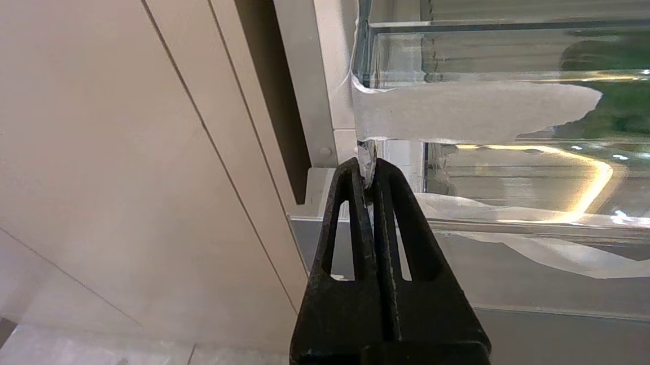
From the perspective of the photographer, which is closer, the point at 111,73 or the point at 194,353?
the point at 111,73

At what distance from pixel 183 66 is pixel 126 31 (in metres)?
0.041

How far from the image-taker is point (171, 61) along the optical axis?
264mm

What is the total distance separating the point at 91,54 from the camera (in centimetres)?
26.8

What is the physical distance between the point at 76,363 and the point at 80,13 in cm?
116.4

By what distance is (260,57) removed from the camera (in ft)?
0.857

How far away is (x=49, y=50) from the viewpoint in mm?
270

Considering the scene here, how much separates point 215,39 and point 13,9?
0.449ft

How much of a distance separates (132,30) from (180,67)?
37 millimetres

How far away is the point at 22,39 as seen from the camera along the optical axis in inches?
10.44

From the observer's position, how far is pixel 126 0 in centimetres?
23.4

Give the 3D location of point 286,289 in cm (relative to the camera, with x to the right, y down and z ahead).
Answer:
(-5.5, 15.6, 53.1)

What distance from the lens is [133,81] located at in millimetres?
281

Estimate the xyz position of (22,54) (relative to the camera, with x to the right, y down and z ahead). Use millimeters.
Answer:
(-226, -96, 274)

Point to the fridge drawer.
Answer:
(481, 51)

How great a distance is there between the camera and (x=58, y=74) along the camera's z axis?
28.5 centimetres

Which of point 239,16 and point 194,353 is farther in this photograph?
point 194,353
